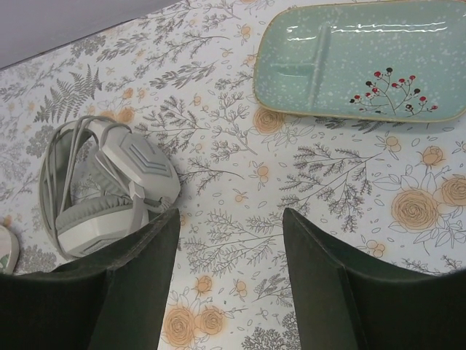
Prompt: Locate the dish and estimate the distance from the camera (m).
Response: column 349, row 65, 0.32 m

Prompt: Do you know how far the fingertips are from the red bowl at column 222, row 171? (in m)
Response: I don't see any red bowl in this image.

